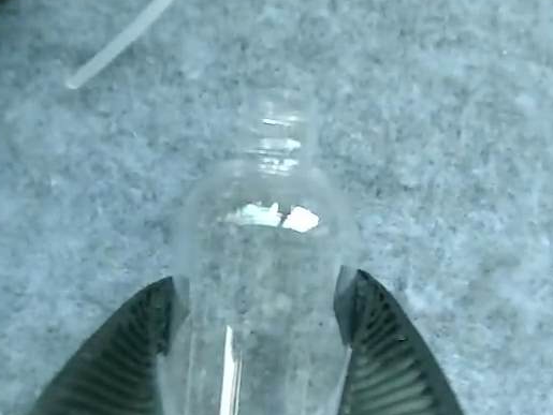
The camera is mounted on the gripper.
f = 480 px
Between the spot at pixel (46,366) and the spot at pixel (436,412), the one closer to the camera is the spot at pixel (436,412).
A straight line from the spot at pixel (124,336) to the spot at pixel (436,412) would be 6.2 cm long.
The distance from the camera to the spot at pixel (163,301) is 11.6 cm.
